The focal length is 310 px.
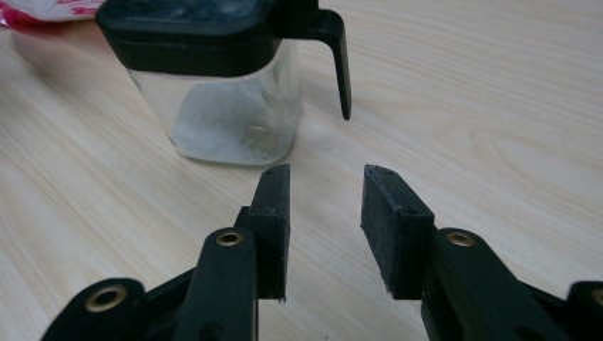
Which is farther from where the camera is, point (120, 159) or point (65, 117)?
point (65, 117)

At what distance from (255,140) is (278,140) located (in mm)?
14

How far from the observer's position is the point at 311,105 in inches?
8.25

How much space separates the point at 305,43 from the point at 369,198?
19.7 centimetres

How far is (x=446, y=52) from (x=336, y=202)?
15.8cm

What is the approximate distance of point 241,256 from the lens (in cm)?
6.3

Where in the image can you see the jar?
(228, 107)

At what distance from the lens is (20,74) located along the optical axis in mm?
253

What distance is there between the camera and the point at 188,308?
5.0cm

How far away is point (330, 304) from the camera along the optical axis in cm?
13.5

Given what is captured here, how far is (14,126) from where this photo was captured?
21.7cm

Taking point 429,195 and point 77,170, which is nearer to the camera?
point 429,195

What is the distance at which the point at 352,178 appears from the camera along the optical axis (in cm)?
17.3

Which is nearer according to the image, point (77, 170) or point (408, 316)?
point (408, 316)

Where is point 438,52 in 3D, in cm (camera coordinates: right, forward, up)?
(10.5, 23.5, 9.0)

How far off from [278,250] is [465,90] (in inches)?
7.67

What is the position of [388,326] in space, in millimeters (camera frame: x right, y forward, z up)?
(37, 128, -65)

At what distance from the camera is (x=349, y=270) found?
143 mm
